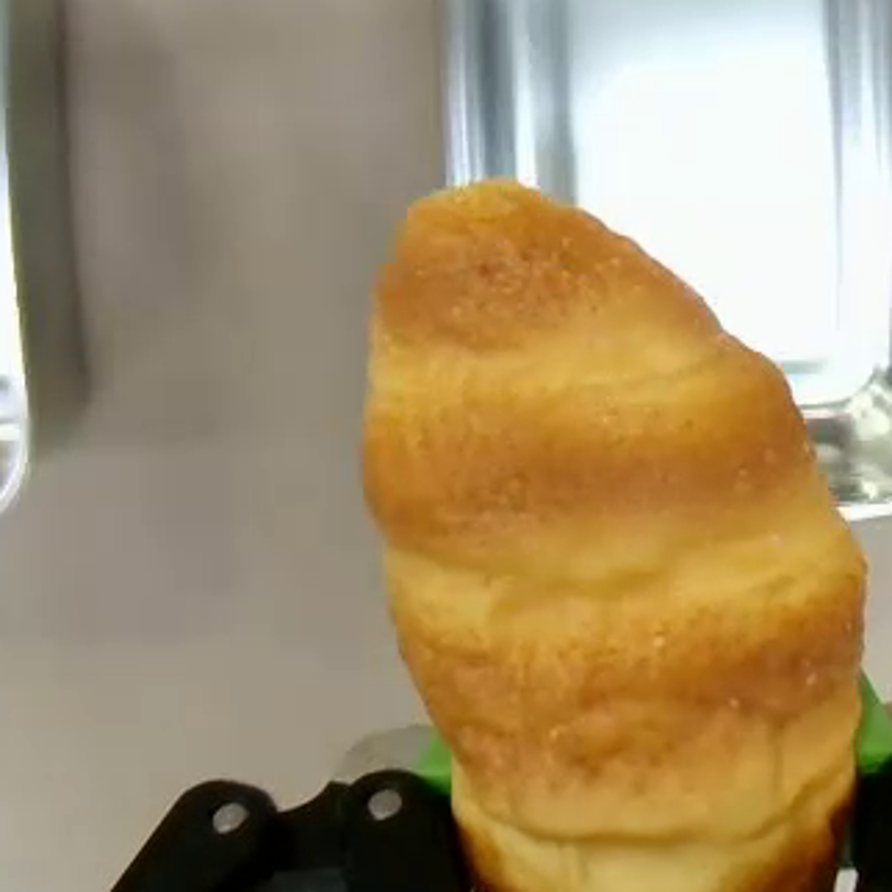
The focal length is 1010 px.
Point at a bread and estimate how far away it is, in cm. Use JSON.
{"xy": [624, 560], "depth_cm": 9.7}
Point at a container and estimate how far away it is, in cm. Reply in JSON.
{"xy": [724, 6], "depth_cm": 25.8}
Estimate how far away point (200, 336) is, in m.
0.271
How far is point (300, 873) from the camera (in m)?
0.099
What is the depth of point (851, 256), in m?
0.275
